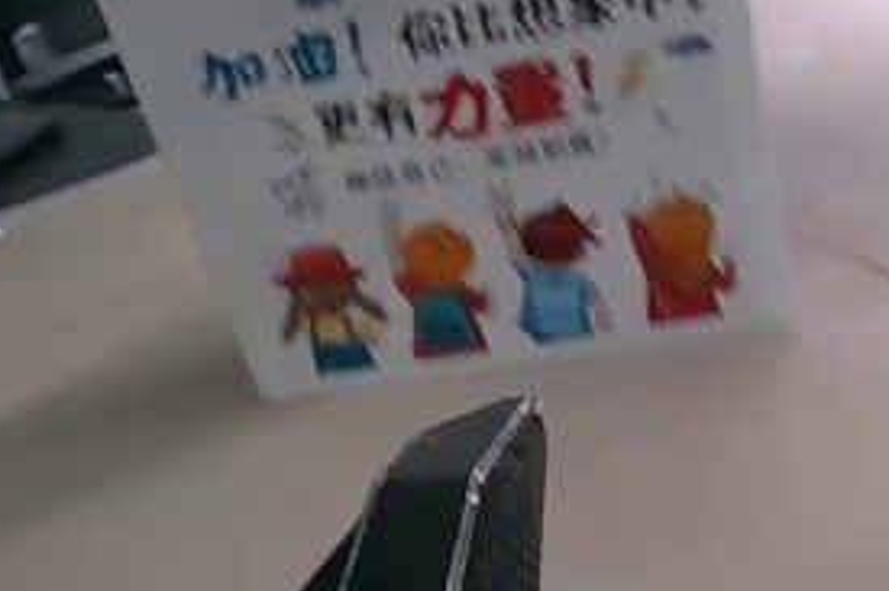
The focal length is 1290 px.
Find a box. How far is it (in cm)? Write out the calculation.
Position in the image: (434, 40)
Edge pixels: (160, 144), (747, 31)
Apparent span = √((747 - 160)² + (144 - 31)²) = 598 px
True span ≈ 15.9 cm
Distance from the camera = focal length · true span / apparent span = 1290 · 15.9 / 598 = 34.3 cm
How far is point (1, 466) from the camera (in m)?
0.39
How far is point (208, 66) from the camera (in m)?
0.33
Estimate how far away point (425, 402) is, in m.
0.36
